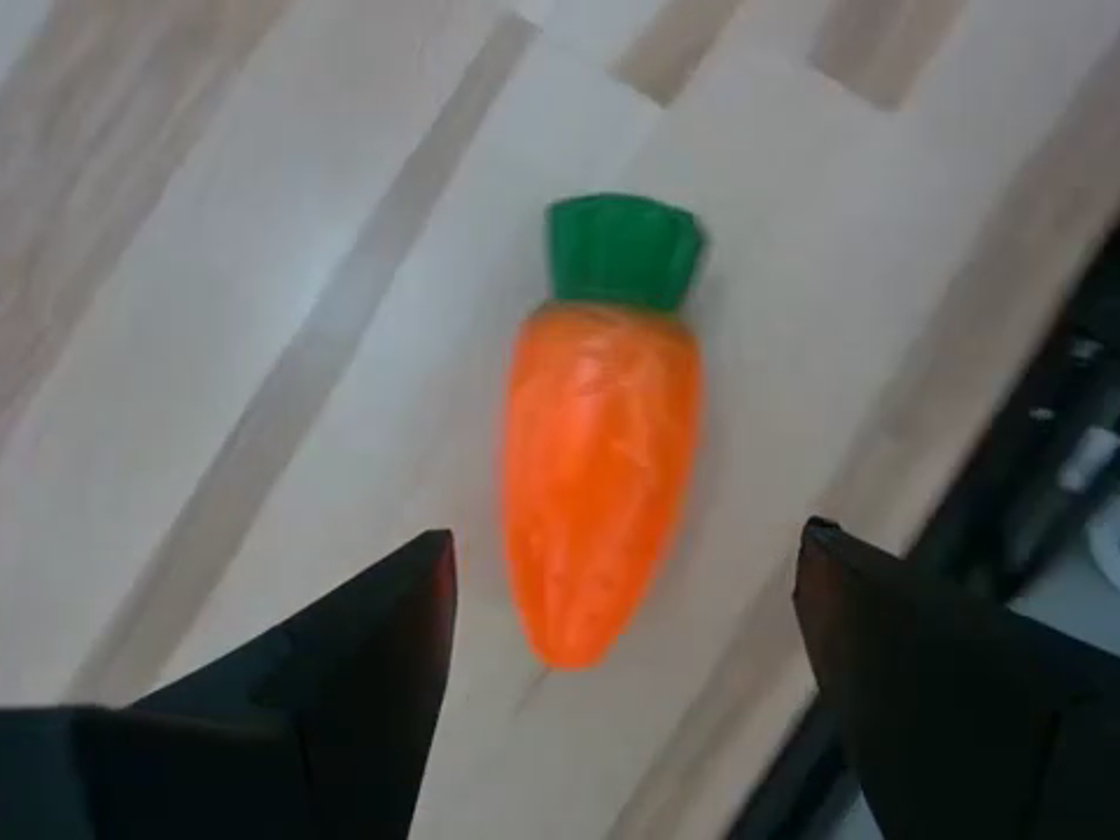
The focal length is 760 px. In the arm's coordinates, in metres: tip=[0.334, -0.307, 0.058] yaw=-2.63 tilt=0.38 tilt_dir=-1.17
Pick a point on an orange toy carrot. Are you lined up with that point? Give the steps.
Orange toy carrot: pixel (603, 395)
Spot straight below the gripper: (600, 538)
Offset right in the picture ≈ 0.000 m
Offset up in the picture ≈ 0.026 m
Picture right, in the arm's axes = (cos(yaw), sin(yaw)) = (cos(-2.63), sin(-2.63)) = (-0.872, -0.490)
Picture up, in the arm's axes = (-sin(yaw), cos(yaw)) = (0.490, -0.872)
Move = offset right × picture right + offset up × picture up = 0.000 × (-0.872, -0.490) + 0.026 × (0.490, -0.872) = (0.013, -0.023) m
Goal = tip + move = (0.334, -0.307) + (0.013, -0.023) = (0.347, -0.330) m
Length of the move = √(0.013² + (-0.023)²) = 0.026 m
Lined up (within 0.02 m)? 0.026 ≥ 0.02, so no
